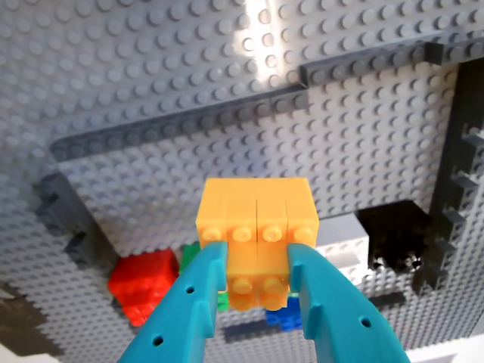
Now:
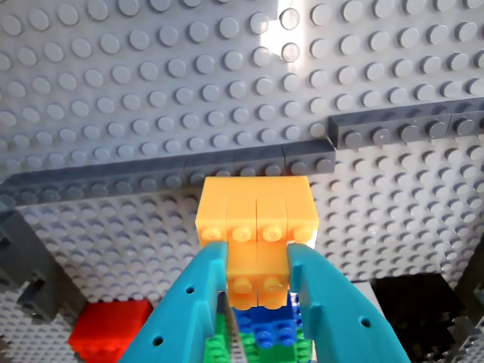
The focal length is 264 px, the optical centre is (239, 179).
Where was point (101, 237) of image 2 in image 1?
[131, 190]
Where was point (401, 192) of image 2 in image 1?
[366, 125]
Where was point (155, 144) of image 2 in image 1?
[170, 101]
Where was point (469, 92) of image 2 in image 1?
[400, 35]
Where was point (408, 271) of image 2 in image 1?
[384, 200]
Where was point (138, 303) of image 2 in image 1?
[162, 253]
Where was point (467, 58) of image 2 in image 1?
[393, 8]
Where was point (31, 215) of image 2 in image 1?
[73, 175]
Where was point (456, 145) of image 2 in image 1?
[400, 80]
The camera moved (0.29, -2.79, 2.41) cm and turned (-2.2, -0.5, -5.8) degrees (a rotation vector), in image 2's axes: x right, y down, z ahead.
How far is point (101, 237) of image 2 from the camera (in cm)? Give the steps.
In image 1: (131, 190)
Lens distortion: small
With the camera's turn undone = (131, 190) rotated by (2.2, 0.5, 5.8) degrees = (134, 169)
Shift in y = 169 - 237 = -68 px
Pixels from centre = 169 - 179 = -10 px
Depth = (focal length × move down - pixels from centre × move ahead) / shift = (264 × (-2.79) - (-10) × 2.41) / (-68) = (-736.56 - (-24.1)) / (-68) = -712.46 / (-68) = 10.5 cm
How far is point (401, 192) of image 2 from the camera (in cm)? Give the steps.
In image 1: (366, 125)
Lens distortion: small
With the camera's turn undone = (366, 125) rotated by (2.2, 0.5, 5.8) degrees = (375, 128)
Shift in y = 128 - 192 = -64 px
Pixels from centre = 128 - 179 = -51 px
Depth = (focal length × move down - pixels from centre × move ahead) / shift = (264 × (-2.79) - (-51) × 2.41) / (-64) = (-736.56 - (-122.91)) / (-64) = -613.65 / (-64) = 9.6 cm
